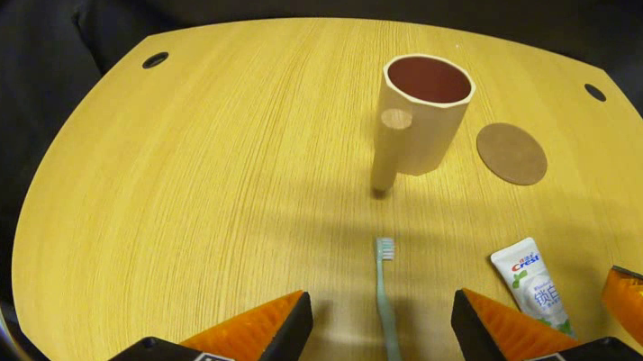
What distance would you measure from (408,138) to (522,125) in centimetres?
18.1

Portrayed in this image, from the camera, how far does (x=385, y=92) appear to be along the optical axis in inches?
7.38

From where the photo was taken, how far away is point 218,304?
0.189 meters

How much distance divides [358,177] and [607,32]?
0.572 metres

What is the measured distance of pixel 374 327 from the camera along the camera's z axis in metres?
0.172

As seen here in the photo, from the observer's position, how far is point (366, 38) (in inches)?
14.80

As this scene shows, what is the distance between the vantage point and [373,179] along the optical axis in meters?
0.217

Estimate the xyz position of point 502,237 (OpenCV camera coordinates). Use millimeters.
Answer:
(145, 54, 197)

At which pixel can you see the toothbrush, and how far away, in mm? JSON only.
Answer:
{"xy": [389, 326], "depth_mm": 169}

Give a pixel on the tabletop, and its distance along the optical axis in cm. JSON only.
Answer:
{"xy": [193, 196], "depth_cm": 24.3}

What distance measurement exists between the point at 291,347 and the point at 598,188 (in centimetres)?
34.1

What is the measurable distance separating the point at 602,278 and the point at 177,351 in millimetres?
322

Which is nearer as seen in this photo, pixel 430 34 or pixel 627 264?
pixel 627 264

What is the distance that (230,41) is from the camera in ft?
1.312

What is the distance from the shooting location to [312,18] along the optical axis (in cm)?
43.0

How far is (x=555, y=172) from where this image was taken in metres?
0.225

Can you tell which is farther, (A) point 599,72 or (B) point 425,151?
(A) point 599,72

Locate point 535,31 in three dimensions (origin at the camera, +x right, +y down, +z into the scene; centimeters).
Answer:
(37.0, -32.3, 35.4)
